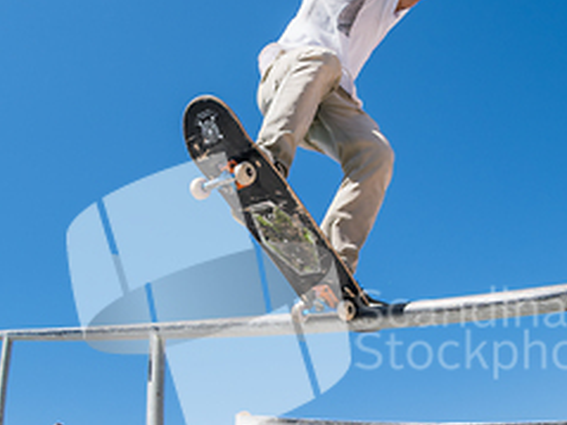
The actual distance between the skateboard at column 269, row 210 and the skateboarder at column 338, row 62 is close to 0.6 m.
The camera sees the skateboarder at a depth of 2.6 m.
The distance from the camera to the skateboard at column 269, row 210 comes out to 2.4 m.
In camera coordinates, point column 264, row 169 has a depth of 2.4 m.
